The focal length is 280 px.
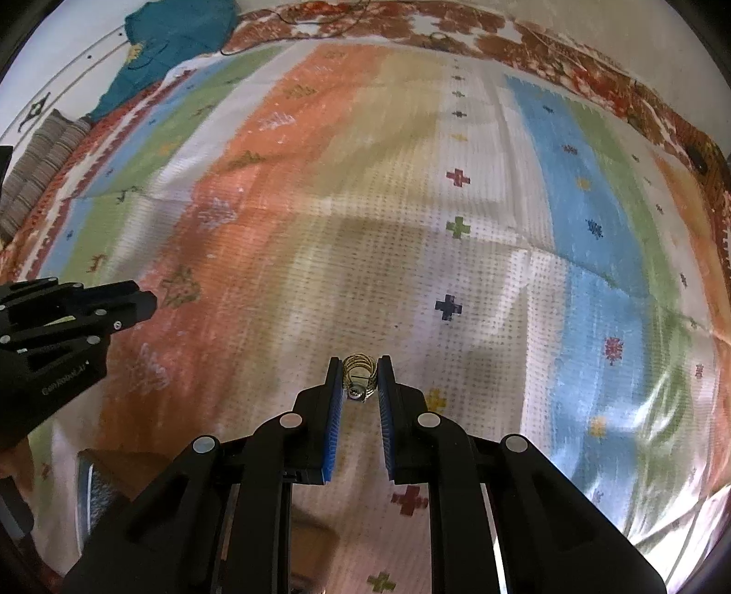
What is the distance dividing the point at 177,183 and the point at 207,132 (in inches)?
3.29

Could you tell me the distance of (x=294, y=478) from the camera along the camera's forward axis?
0.064 meters

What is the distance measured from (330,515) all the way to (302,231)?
0.185 meters

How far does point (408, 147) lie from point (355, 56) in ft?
0.878

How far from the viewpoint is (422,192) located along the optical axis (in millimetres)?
199

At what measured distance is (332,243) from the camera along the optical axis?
188 mm

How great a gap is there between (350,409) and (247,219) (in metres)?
0.158

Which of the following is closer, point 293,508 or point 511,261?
point 293,508

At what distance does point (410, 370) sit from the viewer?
0.154 meters

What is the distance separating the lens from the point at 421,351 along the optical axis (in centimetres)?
15.8

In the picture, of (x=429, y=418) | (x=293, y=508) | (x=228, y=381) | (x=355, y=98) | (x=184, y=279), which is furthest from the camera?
(x=355, y=98)

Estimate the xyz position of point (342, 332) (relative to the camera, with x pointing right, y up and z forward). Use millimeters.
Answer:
(-13, -21, 165)

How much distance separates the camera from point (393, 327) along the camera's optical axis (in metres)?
0.165

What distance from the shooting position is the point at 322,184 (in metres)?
0.208

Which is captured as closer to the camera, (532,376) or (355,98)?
(532,376)

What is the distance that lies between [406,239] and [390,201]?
0.114 feet

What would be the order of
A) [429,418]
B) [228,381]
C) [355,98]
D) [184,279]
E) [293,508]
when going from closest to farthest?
1. [429,418]
2. [293,508]
3. [228,381]
4. [184,279]
5. [355,98]

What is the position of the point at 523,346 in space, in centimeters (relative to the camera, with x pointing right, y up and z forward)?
(9.6, -3.0, 15.2)

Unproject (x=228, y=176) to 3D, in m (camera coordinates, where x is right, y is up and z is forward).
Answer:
(-0.125, 0.110, 0.221)

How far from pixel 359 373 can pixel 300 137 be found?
0.748 feet

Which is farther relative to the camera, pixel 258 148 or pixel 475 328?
pixel 258 148

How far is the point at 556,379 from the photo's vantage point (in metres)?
0.145

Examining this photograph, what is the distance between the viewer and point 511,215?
0.628ft
